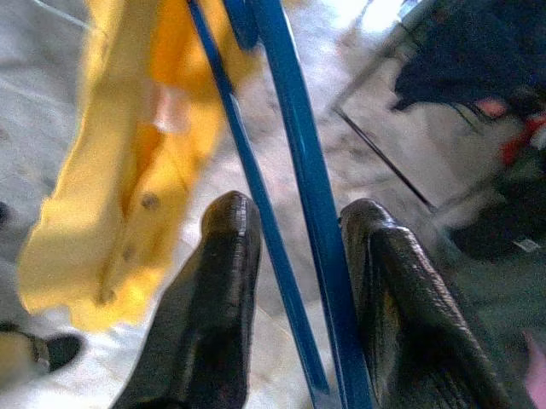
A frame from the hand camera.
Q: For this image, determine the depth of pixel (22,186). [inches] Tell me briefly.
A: Seen from the camera, pixel (22,186) lies at a depth of 30.2 inches.
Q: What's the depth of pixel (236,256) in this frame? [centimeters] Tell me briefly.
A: Relative to the camera, pixel (236,256) sits at a depth of 7.3 centimeters.
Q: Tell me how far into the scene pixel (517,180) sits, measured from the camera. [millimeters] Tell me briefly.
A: Looking through the camera, pixel (517,180) is about 830 millimeters away.
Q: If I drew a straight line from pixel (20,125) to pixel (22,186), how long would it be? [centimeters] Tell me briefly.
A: From pixel (20,125) to pixel (22,186) it is 15.8 centimeters.
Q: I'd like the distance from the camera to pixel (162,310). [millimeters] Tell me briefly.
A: The estimated depth of pixel (162,310) from the camera is 64 millimeters.
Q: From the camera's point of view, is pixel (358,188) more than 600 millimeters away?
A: yes
